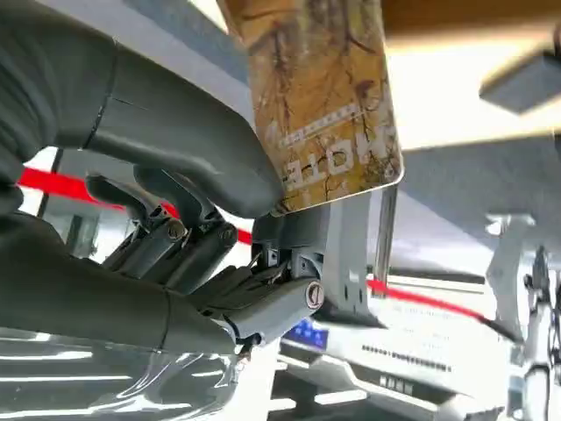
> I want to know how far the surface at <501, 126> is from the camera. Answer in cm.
42.3 cm
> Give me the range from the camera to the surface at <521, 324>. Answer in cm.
293.1 cm
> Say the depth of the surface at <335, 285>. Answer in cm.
132.4 cm
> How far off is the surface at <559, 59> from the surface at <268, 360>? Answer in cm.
409.4 cm
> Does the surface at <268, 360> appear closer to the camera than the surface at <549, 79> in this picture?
No
